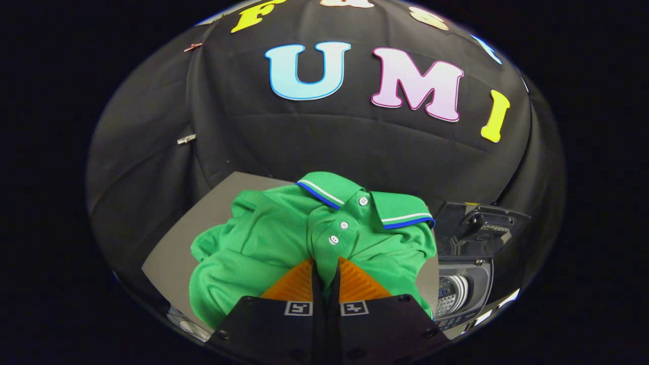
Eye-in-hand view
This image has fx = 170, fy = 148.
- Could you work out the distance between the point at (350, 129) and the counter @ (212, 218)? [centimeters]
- About 54.8 cm.
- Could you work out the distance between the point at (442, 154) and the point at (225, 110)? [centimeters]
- About 96.4 cm.
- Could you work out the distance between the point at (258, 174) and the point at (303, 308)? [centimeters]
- About 81.7 cm.
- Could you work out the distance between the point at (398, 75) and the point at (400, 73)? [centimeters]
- About 1.7 cm.
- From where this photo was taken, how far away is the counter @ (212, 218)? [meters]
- Maybe 0.203 m.
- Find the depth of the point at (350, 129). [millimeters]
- Roughly 576 mm from the viewpoint.
